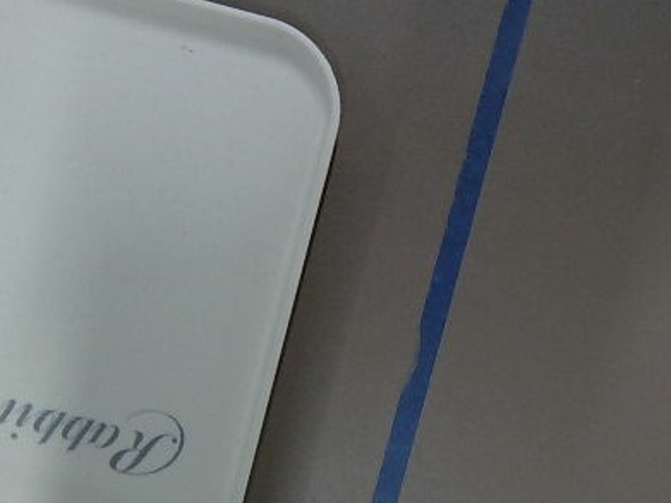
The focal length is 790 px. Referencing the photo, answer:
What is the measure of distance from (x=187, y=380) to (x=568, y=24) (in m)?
0.207

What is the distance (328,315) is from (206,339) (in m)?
0.049

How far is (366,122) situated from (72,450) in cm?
17.5

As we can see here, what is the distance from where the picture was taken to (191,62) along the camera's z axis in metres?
0.317

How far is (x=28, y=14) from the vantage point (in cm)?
32.2

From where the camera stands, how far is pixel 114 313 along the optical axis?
1.062ft

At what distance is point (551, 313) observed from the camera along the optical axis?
1.023 ft

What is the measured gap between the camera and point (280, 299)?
0.317 meters

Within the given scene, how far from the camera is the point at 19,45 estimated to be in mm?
322

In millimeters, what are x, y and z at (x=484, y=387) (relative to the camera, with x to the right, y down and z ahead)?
(60, 55, 315)

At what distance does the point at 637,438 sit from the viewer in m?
0.311

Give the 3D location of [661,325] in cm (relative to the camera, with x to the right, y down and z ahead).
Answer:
(13.1, 3.0, 30.8)

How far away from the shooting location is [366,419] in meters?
0.320

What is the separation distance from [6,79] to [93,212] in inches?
2.42

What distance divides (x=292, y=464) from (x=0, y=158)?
0.548 ft

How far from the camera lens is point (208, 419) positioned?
322 millimetres

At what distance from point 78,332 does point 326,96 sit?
136mm

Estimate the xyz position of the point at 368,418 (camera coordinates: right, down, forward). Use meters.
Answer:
(0.013, 0.067, 0.319)
